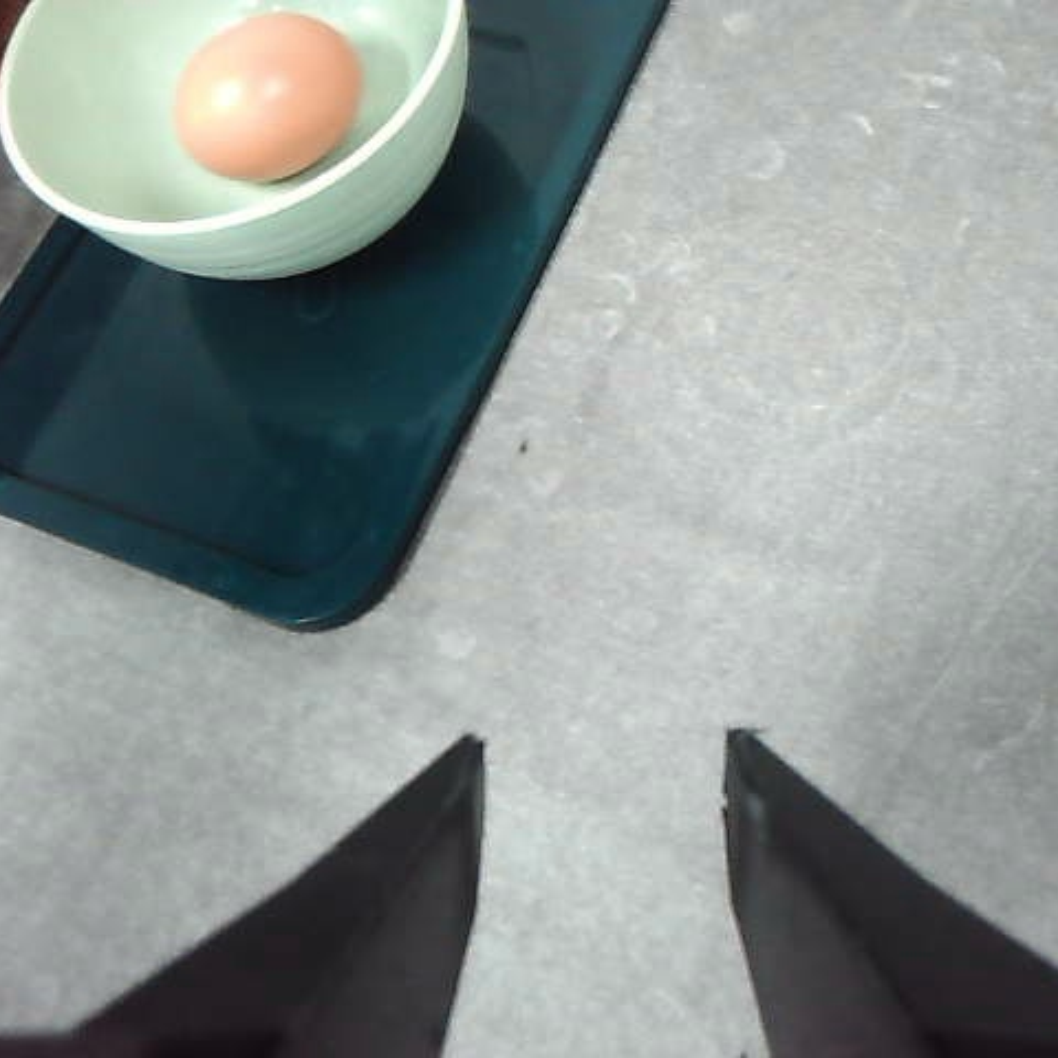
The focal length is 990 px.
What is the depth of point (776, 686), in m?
0.251
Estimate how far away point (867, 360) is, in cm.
27.9
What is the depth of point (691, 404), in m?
0.282
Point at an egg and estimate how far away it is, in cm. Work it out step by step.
Location: (270, 95)
Opposite edges: (177, 98), (358, 98)
Size in the image = 358 - 177 = 181 px
Actual size: about 5.4 cm
Depth = focal length * actual size / size in the image = 990 * 5.4 / 181 = 29.5 cm
